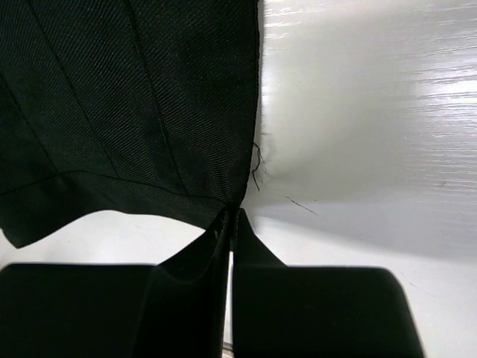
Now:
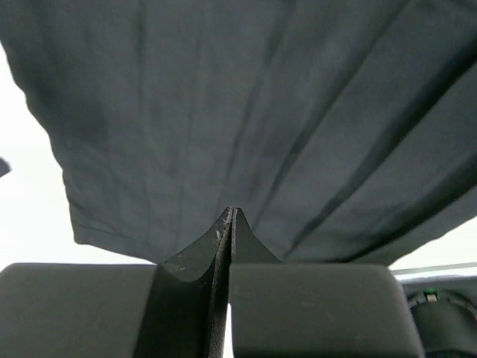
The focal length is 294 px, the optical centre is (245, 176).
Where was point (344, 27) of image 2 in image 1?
out of view
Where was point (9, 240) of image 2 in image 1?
out of view
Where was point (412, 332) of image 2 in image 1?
on the gripper
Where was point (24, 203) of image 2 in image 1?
out of view
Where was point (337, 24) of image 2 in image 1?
out of view
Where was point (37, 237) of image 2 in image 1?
out of view
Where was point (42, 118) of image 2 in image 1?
out of view
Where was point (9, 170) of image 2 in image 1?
out of view
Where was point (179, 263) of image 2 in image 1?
on the gripper
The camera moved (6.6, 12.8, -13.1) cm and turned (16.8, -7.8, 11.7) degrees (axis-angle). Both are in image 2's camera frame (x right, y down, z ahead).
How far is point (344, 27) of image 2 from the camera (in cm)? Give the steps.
Same point in image 1: out of view, so can't triangulate
Depth ≈ 16.3 cm
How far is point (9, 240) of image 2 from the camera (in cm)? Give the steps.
Same point in image 1: out of view, so can't triangulate
Depth ≈ 52.2 cm
